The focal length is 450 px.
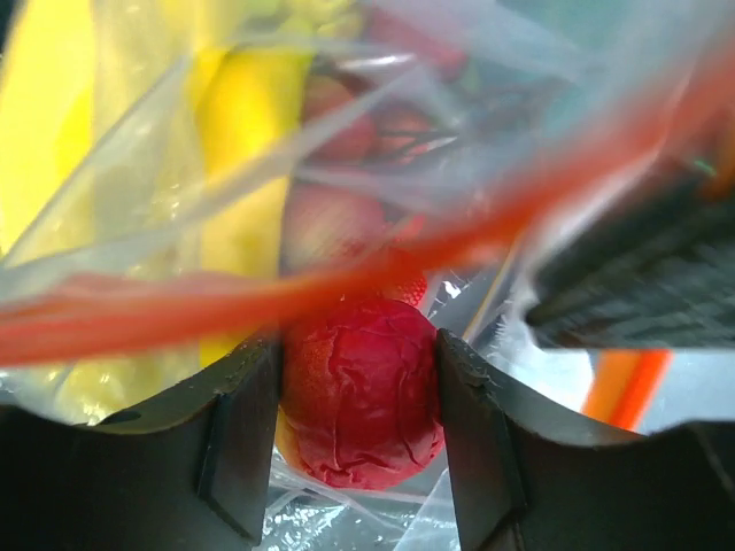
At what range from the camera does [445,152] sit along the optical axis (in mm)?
248

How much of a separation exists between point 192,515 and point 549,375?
0.963ft

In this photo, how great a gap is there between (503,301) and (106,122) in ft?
0.80

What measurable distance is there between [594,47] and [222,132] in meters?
0.22

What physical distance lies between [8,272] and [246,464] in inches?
6.10

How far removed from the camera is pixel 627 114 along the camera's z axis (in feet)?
0.90

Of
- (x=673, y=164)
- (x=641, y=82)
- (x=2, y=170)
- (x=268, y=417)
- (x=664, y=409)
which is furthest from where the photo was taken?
(x=664, y=409)

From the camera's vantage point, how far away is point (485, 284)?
0.954 feet

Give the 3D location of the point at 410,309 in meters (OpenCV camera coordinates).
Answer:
(0.013, 0.009, 0.142)

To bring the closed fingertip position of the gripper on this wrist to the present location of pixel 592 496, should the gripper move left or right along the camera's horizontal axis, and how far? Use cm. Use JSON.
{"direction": "right", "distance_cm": 2.8}

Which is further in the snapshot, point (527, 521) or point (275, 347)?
point (275, 347)

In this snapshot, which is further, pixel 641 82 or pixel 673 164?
pixel 641 82

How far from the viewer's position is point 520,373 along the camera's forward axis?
12.25 inches

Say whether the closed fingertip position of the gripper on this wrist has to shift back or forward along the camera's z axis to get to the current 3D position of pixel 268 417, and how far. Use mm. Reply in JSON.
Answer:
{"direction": "back", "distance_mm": 28}

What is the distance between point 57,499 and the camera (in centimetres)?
4.5

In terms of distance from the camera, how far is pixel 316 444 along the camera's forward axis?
0.13 meters

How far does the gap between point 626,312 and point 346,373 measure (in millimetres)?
80

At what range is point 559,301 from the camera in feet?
0.23

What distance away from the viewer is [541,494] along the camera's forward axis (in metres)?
0.06

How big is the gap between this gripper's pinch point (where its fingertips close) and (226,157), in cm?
11.4

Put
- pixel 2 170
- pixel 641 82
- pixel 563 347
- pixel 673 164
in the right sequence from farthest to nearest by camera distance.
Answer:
pixel 641 82 → pixel 2 170 → pixel 563 347 → pixel 673 164

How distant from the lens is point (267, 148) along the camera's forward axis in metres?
0.21

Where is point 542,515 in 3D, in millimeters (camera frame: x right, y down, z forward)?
(24, 33, 62)

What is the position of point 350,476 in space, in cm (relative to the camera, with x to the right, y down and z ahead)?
(-0.5, 5.8, 13.0)

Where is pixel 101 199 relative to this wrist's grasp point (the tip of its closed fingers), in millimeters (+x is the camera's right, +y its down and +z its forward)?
(-115, -55, 45)

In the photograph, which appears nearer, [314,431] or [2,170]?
[314,431]

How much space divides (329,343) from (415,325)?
0.03 m
